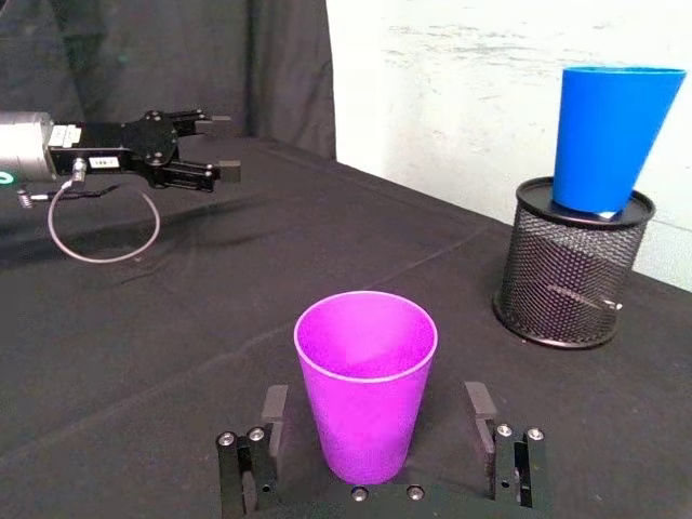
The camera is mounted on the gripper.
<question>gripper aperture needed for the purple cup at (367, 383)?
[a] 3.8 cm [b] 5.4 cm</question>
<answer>b</answer>
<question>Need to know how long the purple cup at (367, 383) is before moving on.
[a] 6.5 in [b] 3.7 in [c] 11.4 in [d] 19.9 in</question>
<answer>b</answer>
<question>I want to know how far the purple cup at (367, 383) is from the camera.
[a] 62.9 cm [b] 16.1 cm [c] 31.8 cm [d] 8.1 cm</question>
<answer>b</answer>
